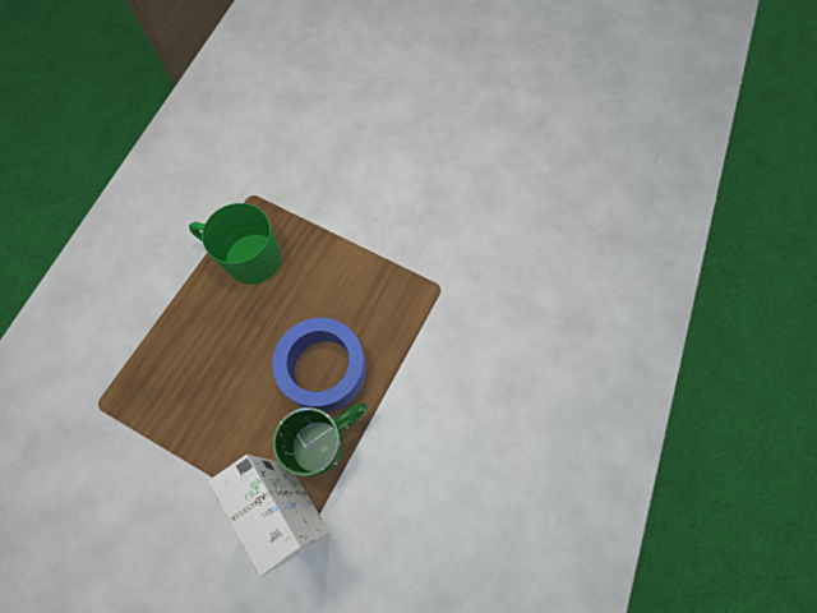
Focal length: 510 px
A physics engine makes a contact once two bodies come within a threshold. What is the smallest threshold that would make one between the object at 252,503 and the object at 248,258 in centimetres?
~24.1 centimeters
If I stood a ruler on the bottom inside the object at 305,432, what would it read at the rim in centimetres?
~7.6 centimeters
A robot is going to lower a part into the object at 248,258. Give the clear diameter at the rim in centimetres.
~8.4 centimeters
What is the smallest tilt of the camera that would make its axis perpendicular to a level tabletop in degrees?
~20 degrees
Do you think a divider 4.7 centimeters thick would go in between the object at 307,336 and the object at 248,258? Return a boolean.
true
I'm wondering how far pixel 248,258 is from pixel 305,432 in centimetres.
~25.6 centimeters
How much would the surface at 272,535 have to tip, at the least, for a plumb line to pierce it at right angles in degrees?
~0 degrees
